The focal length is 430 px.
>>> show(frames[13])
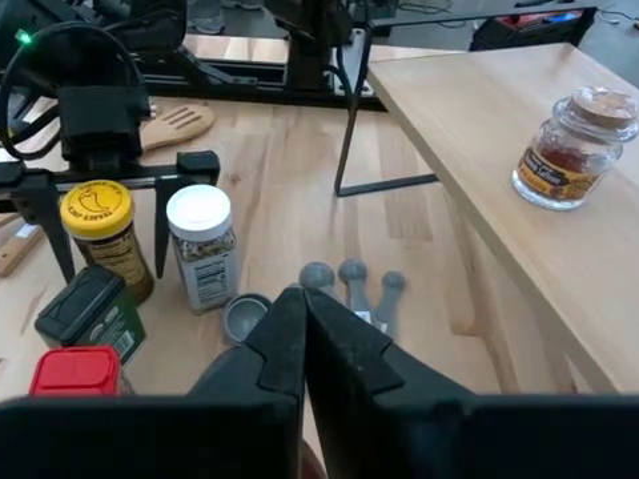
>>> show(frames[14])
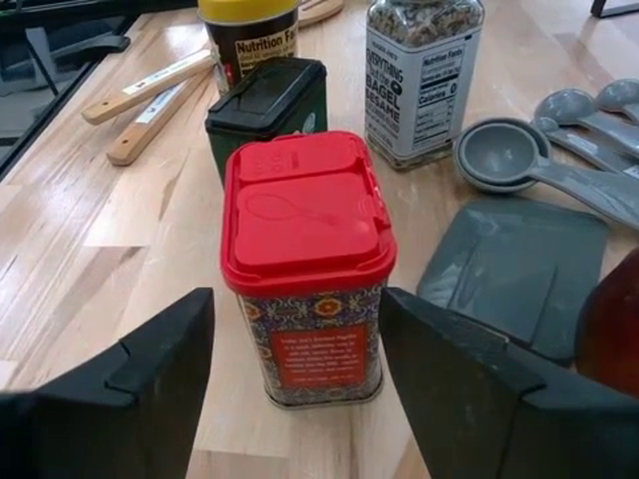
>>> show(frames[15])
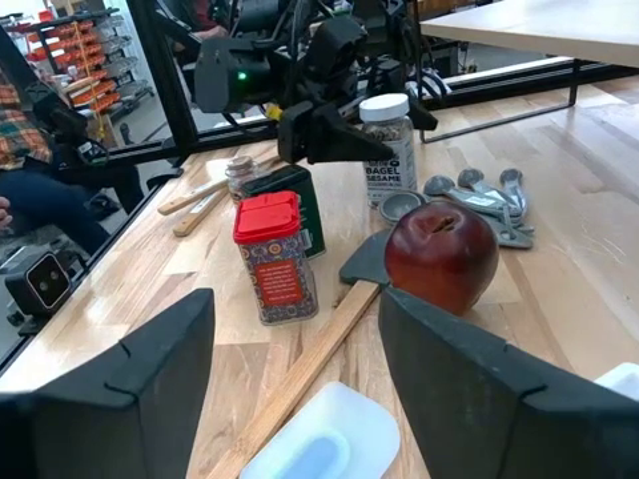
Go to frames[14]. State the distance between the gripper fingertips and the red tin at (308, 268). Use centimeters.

1.2cm

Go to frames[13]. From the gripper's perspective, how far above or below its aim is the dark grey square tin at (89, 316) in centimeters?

8.6cm down

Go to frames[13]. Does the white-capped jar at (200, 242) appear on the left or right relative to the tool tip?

left

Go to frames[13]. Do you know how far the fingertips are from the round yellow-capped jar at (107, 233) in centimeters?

21.6cm

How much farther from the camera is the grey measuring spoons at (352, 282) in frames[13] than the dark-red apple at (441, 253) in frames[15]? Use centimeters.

13.0cm

